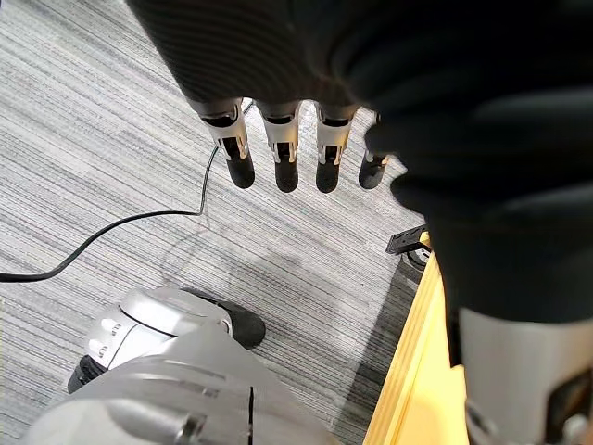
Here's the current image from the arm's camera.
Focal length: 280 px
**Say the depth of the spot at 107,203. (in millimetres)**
526

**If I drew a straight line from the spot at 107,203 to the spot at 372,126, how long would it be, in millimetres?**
603

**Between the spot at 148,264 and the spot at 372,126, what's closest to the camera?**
spot at 372,126

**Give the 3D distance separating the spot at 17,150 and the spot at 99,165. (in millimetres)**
131

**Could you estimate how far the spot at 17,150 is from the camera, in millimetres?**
497

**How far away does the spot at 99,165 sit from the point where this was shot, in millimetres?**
535

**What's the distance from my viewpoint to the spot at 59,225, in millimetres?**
497

